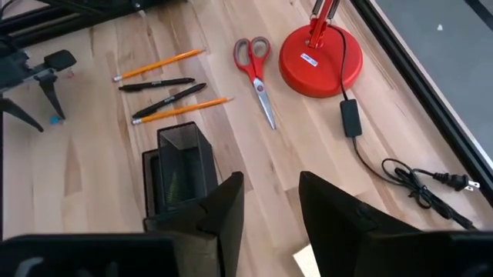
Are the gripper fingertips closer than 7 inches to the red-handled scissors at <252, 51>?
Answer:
No.
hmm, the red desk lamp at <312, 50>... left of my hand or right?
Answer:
Right.
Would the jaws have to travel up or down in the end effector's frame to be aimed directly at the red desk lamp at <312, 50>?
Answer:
Up.
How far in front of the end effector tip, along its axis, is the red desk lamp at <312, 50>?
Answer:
Approximately 37.9 centimetres.
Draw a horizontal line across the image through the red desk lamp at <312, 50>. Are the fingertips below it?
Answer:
Yes.
